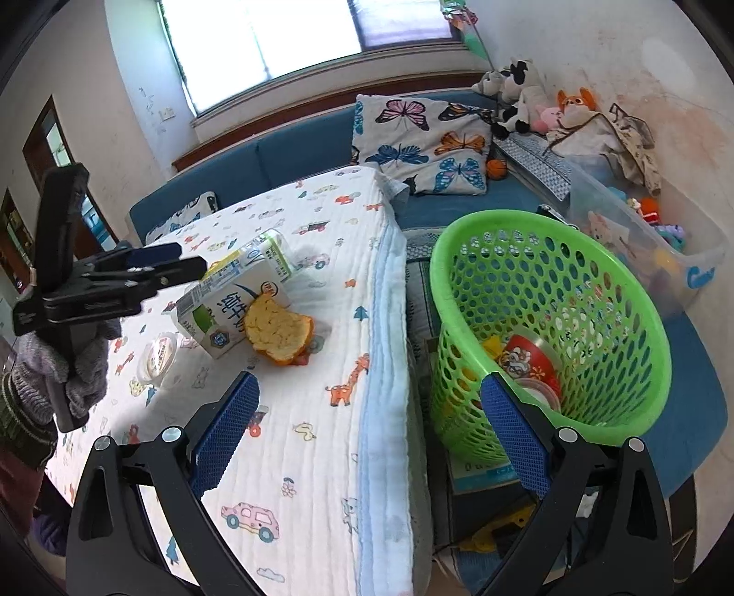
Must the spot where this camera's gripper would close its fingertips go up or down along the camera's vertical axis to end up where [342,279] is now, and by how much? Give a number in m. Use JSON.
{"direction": "up", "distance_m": 0.054}

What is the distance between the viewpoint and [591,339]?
278mm

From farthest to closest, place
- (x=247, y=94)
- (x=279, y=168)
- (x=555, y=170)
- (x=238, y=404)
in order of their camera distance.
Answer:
(x=247, y=94) → (x=279, y=168) → (x=555, y=170) → (x=238, y=404)

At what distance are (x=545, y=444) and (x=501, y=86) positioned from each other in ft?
4.414

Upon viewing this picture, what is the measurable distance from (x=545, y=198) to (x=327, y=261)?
2.783 ft

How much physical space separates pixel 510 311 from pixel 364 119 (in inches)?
39.78

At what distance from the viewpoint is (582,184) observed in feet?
1.616

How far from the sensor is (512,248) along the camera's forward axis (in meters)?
0.308

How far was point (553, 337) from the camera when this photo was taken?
0.339 metres

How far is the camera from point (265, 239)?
0.299 meters

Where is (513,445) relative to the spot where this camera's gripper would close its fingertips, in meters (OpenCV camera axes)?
(0.048, 0.015, -0.052)

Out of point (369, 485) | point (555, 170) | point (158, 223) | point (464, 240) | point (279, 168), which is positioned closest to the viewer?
point (369, 485)

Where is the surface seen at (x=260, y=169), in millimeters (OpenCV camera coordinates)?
(-527, -611, 1204)

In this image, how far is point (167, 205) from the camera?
1.271 meters

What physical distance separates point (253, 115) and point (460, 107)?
1428 mm

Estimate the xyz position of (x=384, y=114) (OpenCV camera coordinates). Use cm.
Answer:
(6.0, -73.6, 97.8)

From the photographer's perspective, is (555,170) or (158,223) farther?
(158,223)

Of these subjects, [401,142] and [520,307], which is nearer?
[520,307]

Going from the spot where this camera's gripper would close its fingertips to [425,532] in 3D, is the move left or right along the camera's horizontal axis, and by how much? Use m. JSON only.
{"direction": "right", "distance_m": 0.039}

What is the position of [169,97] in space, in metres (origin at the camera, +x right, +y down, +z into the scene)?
(-1.410, -1.399, 1.230)

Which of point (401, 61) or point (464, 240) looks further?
point (401, 61)

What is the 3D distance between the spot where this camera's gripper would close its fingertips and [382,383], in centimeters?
8.2

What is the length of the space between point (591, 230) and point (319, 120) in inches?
44.66

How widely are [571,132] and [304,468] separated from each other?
41.35 inches

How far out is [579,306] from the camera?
11.63 inches

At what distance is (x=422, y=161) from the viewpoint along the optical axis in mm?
996

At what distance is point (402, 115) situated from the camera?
0.968m
